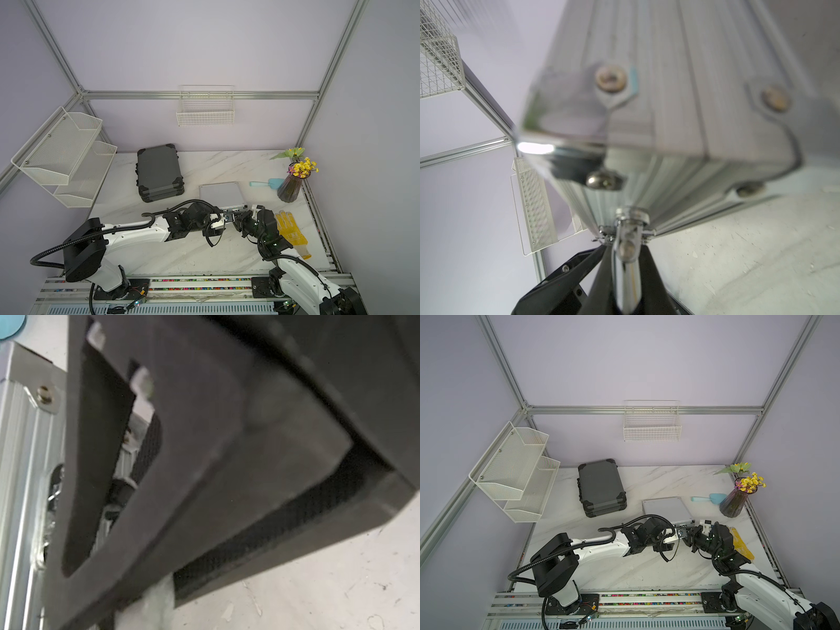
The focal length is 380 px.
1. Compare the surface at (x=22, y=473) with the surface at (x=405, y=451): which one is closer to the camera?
The surface at (x=405, y=451).
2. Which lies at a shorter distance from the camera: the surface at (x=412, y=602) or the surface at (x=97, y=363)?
The surface at (x=97, y=363).
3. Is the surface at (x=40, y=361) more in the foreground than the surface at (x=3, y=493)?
No.
